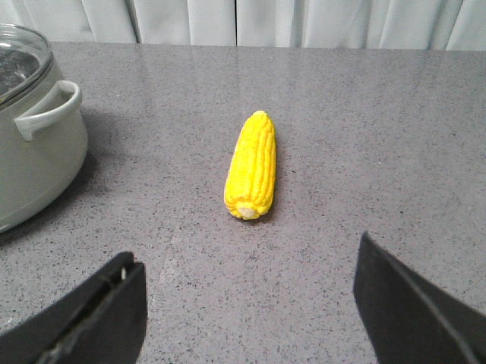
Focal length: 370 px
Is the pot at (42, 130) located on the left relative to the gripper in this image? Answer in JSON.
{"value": true}

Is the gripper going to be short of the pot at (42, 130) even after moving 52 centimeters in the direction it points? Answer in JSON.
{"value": false}

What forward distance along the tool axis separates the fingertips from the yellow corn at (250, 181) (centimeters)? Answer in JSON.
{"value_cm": 25.1}

